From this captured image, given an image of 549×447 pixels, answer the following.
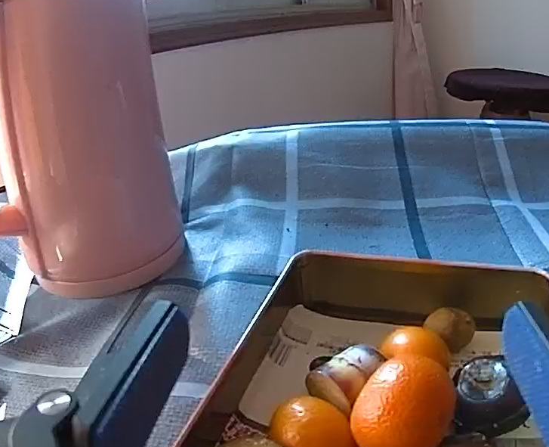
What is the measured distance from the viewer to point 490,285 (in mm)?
238

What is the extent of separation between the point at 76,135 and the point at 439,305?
25.8 cm

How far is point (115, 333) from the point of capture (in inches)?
10.90

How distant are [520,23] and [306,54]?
1.307 metres

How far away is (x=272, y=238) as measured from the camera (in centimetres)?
36.8

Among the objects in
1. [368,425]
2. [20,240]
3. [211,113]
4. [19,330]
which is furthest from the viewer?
[211,113]

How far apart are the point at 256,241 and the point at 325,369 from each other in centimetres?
17.4

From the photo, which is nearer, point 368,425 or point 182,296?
point 368,425

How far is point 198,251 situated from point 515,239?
260 mm

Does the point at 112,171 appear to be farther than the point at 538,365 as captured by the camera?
Yes

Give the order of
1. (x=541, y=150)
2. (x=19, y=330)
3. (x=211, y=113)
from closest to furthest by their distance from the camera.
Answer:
(x=19, y=330)
(x=541, y=150)
(x=211, y=113)

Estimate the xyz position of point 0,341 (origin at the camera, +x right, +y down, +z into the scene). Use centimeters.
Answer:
(-19.2, 8.4, 27.3)

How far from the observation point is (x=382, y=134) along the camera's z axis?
44.4 centimetres

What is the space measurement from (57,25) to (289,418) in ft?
0.860

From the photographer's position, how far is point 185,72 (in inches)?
50.12

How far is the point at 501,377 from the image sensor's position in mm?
185

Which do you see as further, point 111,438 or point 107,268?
point 107,268

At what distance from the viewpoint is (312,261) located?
275 millimetres

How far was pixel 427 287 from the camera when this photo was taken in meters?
0.253

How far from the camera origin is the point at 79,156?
0.298 meters

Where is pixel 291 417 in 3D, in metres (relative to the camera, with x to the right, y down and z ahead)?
(0.005, 0.080, 0.180)

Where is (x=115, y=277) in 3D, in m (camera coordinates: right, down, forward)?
(-0.118, 0.041, 0.328)

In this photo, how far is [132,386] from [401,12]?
97.90 inches
